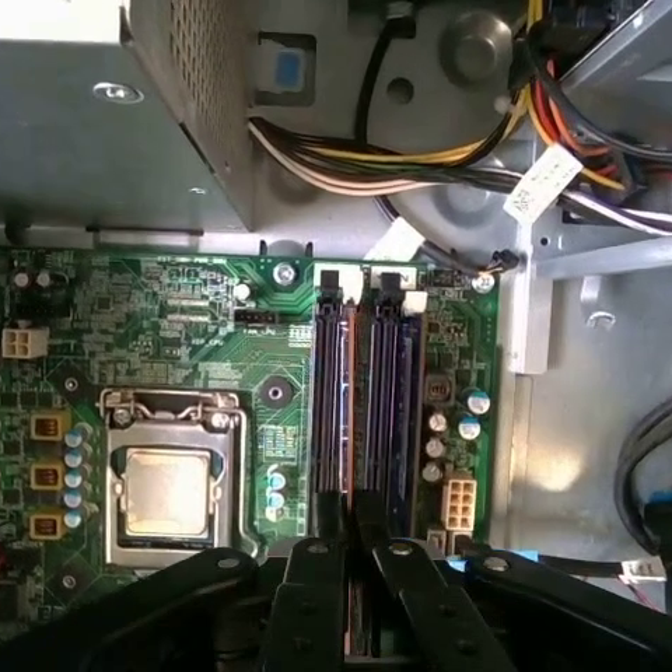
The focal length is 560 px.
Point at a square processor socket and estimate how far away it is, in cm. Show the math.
Position in the image: (165, 482)
Edges: (166, 448), (166, 536)
Span in pixels = 536 − 448 = 88 px
Actual span ≈ 3.3 cm
Distance = focal length × actual span / span in pixels = 560 × 3.3 / 88 = 21.0 cm
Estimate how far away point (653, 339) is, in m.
0.222
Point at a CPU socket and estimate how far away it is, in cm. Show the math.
Position in the image: (178, 441)
Edges: (107, 478), (237, 478)
Span in pixels = 237 − 107 = 130 px
Actual span ≈ 4.8 cm
Distance = focal length × actual span / span in pixels = 560 × 4.8 / 130 = 20.7 cm
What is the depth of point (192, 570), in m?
0.102
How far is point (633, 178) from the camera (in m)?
0.180
